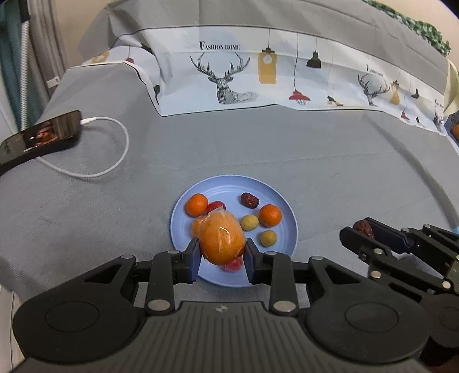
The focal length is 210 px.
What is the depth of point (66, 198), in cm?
19.6
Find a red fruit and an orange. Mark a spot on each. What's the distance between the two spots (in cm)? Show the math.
Red fruit: pixel (236, 267), depth: about 28.2 cm
Orange: pixel (196, 205), depth: about 32.8 cm
Difference in the image plane: about 10.3 cm
Depth difference = 32.8 - 28.2 = 4.6 cm
Distance = sqrt(difference in the image plane^2 + depth difference^2) = sqrt(10.3^2 + 4.6^2) = 11.3 cm
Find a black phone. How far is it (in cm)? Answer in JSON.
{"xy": [58, 134], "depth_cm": 21.2}
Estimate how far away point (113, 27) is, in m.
0.455
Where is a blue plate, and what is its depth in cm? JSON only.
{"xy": [225, 188], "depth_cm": 37.8}
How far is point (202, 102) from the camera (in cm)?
56.8
